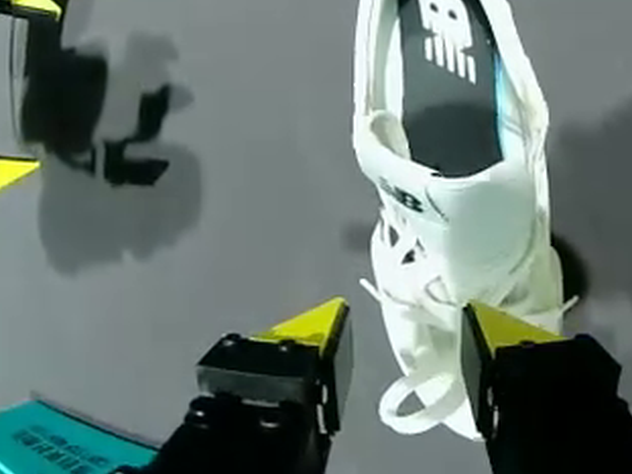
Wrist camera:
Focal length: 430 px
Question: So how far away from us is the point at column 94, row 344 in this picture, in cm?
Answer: Maybe 40.0 centimetres.

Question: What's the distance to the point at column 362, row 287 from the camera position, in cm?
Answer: Depth: 28.9 centimetres.

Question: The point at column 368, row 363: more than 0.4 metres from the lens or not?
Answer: No.

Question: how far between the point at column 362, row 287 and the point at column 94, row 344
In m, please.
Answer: My estimate is 0.301 metres.

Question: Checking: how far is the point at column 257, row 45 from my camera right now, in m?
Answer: About 0.310 metres from the camera.

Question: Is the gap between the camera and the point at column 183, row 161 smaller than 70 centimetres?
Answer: Yes.

